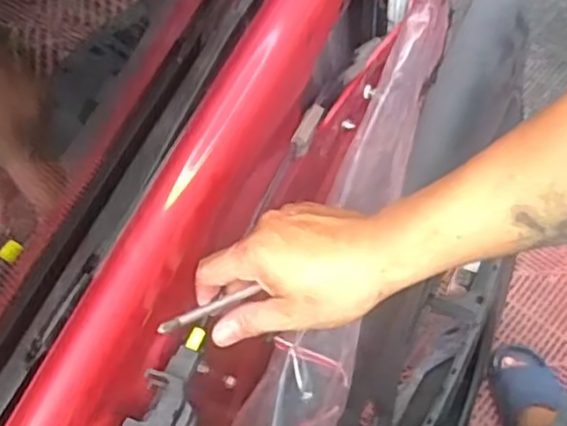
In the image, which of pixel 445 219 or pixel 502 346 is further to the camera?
pixel 502 346

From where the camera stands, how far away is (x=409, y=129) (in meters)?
0.761

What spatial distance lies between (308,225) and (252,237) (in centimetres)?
3.9

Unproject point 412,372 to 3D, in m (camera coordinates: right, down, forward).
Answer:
(0.203, 0.250, 1.077)

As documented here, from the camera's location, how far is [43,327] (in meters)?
0.420

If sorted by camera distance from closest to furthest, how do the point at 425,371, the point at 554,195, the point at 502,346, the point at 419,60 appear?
the point at 554,195 < the point at 419,60 < the point at 425,371 < the point at 502,346

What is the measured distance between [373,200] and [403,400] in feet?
1.550

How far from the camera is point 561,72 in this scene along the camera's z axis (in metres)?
1.817

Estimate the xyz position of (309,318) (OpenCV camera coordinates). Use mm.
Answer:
(18, 70, 461)

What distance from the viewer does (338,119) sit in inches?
27.83

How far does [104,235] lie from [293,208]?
5.17 inches

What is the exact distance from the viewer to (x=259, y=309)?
1.571ft

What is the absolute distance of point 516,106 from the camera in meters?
1.140

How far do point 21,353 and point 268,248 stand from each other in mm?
166

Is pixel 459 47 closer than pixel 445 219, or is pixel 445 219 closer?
pixel 445 219

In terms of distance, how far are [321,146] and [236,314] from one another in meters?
0.259

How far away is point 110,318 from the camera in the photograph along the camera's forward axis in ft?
1.500

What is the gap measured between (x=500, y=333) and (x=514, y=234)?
3.617ft

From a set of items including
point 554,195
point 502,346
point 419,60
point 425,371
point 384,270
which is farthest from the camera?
point 502,346

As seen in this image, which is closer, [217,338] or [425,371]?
[217,338]

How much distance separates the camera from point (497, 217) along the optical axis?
404mm

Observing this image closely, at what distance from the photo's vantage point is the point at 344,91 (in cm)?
69.3

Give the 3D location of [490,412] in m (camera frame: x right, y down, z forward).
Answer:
(0.404, 0.388, 1.344)
